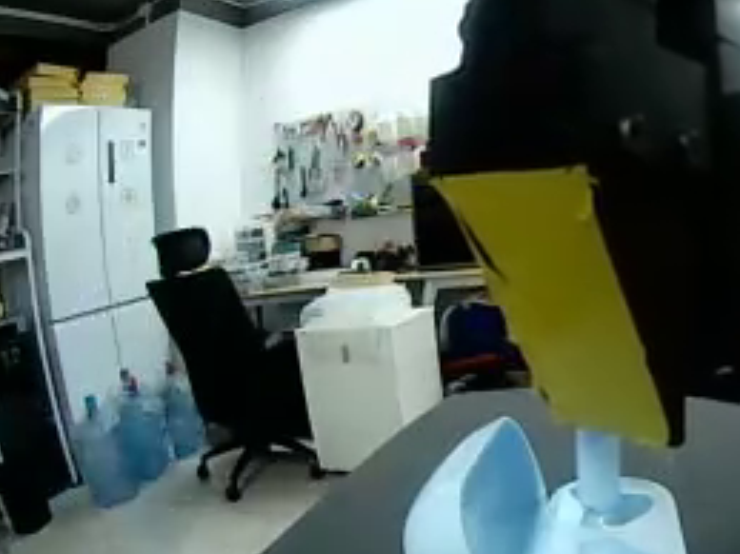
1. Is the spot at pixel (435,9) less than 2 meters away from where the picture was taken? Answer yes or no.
no
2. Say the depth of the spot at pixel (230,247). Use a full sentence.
The camera depth at the spot at pixel (230,247) is 3.92 meters.
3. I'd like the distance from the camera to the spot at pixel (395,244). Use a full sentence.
As far as I can tell, the spot at pixel (395,244) is 3.40 meters from the camera.
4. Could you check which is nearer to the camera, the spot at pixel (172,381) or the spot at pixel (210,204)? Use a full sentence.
Comparing the spot at pixel (172,381) and the spot at pixel (210,204), the smaller distance from the camera belongs to the spot at pixel (172,381).
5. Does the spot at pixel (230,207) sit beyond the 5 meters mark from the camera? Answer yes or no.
no
